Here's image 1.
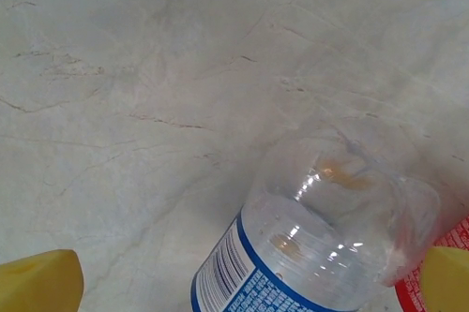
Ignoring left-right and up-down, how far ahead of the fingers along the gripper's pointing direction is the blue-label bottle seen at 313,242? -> 25 mm more.
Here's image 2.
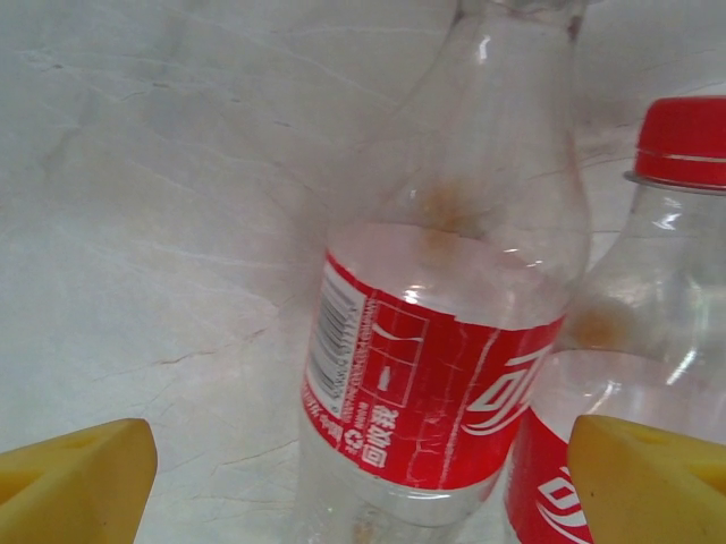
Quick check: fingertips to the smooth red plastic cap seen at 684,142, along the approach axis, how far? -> The smooth red plastic cap seen at 684,142: 27 mm.
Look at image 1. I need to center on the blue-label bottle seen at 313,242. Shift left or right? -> Right, I think.
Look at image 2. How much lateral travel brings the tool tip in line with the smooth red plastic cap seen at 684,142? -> 68 mm right, more or less.
